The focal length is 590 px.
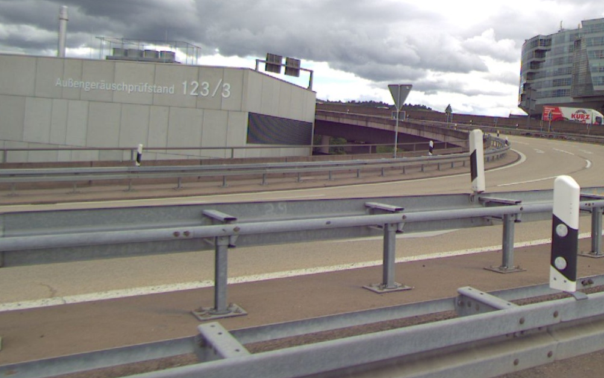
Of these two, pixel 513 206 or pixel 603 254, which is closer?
pixel 513 206

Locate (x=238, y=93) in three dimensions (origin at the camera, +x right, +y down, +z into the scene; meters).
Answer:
(-5.84, -8.60, 56.70)

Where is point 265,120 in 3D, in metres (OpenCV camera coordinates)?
(-3.64, -6.82, 62.36)

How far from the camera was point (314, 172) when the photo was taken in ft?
66.9

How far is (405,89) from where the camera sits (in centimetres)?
2333

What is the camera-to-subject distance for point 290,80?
68.3 m

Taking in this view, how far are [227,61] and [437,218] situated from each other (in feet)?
176

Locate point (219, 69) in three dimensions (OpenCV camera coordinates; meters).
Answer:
(-7.65, -10.89, 57.18)

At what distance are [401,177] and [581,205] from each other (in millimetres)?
17307

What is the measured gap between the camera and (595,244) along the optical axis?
5886 millimetres

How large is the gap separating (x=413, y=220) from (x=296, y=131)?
67768mm

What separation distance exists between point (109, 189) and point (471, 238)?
11215mm

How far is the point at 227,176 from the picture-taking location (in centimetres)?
1899

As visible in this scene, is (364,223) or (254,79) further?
(254,79)

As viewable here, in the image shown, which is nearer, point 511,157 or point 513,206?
point 513,206

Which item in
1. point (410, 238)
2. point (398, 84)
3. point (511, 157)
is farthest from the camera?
point (511, 157)

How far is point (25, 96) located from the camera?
63358 millimetres

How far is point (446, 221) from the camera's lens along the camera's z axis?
5.33 metres

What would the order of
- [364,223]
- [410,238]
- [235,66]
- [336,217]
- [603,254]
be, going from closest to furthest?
1. [336,217]
2. [364,223]
3. [603,254]
4. [410,238]
5. [235,66]

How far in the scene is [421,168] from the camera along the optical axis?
915 inches

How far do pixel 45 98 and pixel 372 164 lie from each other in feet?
161

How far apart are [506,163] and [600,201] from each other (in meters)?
22.3

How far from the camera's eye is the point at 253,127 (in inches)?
2343
